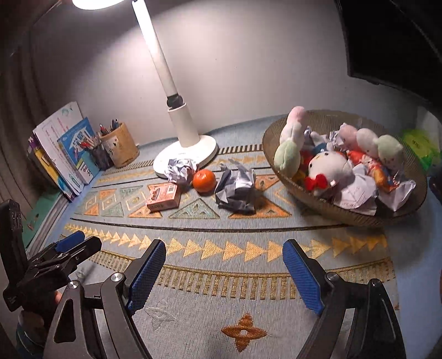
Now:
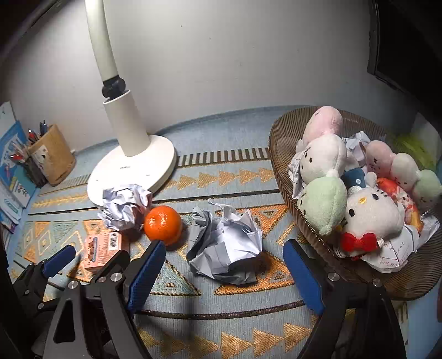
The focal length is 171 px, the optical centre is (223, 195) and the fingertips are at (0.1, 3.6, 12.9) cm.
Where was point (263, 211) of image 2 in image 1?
[268, 177]
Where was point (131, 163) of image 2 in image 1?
[186, 151]
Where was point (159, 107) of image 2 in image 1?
[206, 115]
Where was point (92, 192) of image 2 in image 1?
[157, 167]
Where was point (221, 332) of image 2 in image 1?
[226, 241]
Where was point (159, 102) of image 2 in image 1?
[206, 112]
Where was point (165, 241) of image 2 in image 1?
[203, 188]
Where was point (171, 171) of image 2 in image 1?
[213, 156]
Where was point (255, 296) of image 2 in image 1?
[253, 221]
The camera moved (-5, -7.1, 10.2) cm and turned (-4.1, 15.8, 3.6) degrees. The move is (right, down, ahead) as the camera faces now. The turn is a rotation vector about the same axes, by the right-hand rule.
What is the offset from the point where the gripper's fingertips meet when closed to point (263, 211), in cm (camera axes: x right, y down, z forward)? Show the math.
Same point in image 1: (268, 177)
Lens distortion: small
Without the rotation = (268, 177) rotated by (4.1, -15.8, -3.6) degrees = (219, 164)
Disparity in y = 164 - 211 = -47 px
Pixels from centre = 164 - 195 = -31 px
Depth = (focal length * move down - pixels from centre * move ahead) / disparity = (171 * (-7.1) - (-31) * 10.2) / (-47) = (-1214.1 - (-316.2)) / (-47) = -897.9 / (-47) = 19.1 cm
Right of the camera ~ 4.6 cm
Down from the camera ~ 1.8 cm
Offset = (right, down, depth) - fingertips = (4.6, 1.8, 19.1) - (0.1, 3.6, 12.9) = (4.5, -1.8, 6.2) cm
Between the fingers? no
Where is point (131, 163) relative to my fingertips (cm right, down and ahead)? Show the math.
Same point in image 1: (186, 151)
Lens distortion: significant, but it mostly cancels in the depth
Without the rotation = (186, 151) rotated by (4.1, -15.8, -3.6) degrees = (127, 136)
Disparity in y = 136 - 163 = -27 px
Pixels from centre = 136 - 195 = -59 px
Depth = (focal length * move down - pixels from centre * move ahead) / disparity = (171 * (-7.1) - (-59) * 10.2) / (-27) = (-1214.1 - (-601.8)) / (-27) = -612.3 / (-27) = 22.7 cm
Right of the camera ~ -13.7 cm
Down from the camera ~ -4.8 cm
Offset = (right, down, depth) - fingertips = (-13.7, -4.8, 22.7) - (0.1, 3.6, 12.9) = (-13.8, -8.4, 9.8) cm
Between the fingers? no
